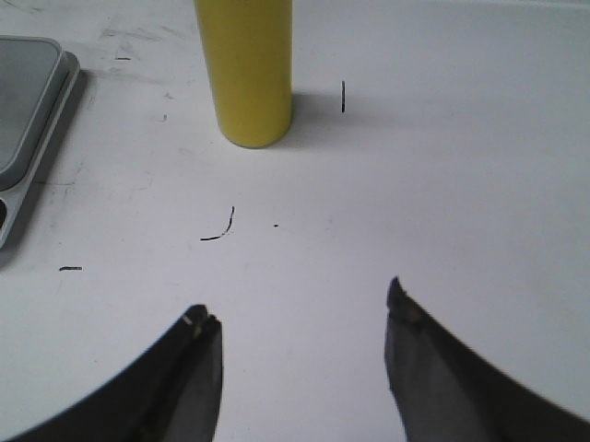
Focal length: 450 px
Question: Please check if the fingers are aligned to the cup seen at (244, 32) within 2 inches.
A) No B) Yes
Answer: A

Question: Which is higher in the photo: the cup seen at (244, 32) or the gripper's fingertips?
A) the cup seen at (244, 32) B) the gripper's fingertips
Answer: A

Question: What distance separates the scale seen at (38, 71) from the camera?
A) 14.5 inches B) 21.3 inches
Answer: A

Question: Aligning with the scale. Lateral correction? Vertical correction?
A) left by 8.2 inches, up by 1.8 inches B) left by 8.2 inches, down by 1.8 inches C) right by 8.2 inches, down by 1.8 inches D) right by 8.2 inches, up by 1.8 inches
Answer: A

